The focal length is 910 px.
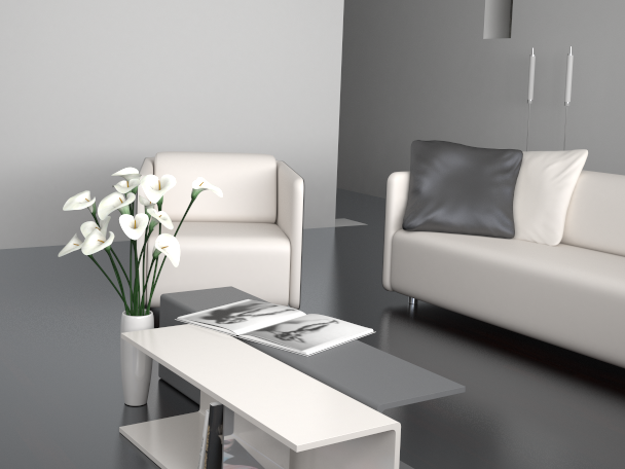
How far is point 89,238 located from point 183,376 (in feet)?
1.89

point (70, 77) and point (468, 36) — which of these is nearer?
point (70, 77)

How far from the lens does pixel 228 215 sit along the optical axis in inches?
182

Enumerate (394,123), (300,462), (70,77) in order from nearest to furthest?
(300,462) → (70,77) → (394,123)

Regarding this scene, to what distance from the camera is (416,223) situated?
14.7ft

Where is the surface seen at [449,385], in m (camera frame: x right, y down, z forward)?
(0.36, 0.40, 2.46)

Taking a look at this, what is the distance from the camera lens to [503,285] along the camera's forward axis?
3969 mm

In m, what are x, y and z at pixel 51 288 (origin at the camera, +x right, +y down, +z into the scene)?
(-1.33, 0.27, 4.62)

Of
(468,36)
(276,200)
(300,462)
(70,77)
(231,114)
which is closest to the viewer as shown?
(300,462)

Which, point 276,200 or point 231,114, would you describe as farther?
point 231,114

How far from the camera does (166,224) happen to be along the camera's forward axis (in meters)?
2.82

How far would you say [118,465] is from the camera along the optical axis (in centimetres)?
262

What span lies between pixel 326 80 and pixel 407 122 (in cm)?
183

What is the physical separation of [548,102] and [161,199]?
4678mm

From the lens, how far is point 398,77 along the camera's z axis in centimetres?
836

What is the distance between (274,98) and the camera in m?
6.42

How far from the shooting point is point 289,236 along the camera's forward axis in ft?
13.8

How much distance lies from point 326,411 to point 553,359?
6.06 ft

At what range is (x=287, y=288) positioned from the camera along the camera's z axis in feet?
13.7

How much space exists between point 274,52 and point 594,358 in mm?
3516

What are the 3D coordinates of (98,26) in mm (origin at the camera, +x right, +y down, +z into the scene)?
(-1365, -1324, 5633)

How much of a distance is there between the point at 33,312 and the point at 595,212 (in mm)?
2646

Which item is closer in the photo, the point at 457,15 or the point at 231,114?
the point at 231,114
